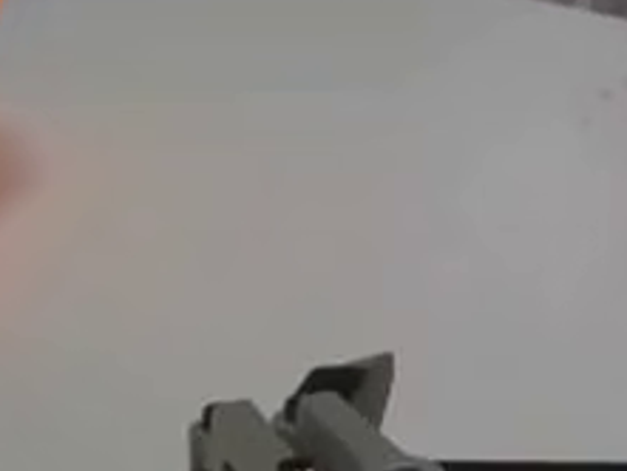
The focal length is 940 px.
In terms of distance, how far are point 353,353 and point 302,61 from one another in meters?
0.243

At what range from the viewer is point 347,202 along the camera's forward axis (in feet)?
1.332

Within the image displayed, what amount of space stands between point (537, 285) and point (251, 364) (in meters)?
0.117

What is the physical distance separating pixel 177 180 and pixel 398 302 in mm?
115

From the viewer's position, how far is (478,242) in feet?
1.272

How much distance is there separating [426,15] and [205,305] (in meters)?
0.326

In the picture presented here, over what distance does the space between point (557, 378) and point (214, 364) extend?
0.372 feet

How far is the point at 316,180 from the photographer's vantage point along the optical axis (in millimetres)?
421

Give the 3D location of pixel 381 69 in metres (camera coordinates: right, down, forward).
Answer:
(0.039, -0.093, 0.525)

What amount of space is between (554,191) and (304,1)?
0.248 meters

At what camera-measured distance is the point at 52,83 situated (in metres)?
0.475

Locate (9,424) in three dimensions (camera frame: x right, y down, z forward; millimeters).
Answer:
(-82, 52, 294)

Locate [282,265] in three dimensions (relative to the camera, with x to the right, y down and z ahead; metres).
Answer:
(-0.010, 0.011, 0.366)

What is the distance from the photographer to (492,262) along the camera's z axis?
1.234 feet

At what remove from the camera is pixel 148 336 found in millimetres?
328

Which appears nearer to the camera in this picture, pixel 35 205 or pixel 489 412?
pixel 489 412

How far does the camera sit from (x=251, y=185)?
0.412 meters

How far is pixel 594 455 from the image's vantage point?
0.951ft

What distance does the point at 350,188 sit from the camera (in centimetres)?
41.5

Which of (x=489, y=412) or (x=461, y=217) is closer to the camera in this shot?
(x=489, y=412)
